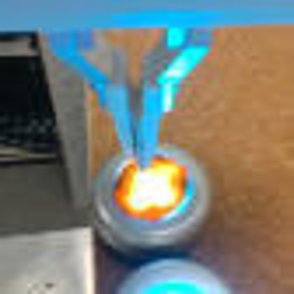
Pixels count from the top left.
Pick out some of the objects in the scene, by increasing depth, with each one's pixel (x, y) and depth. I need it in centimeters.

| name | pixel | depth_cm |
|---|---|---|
| round silver metal container | [176, 274] | 17.2 |
| round silver metal container | [138, 239] | 18.6 |
| black keyboard | [26, 106] | 165.7 |

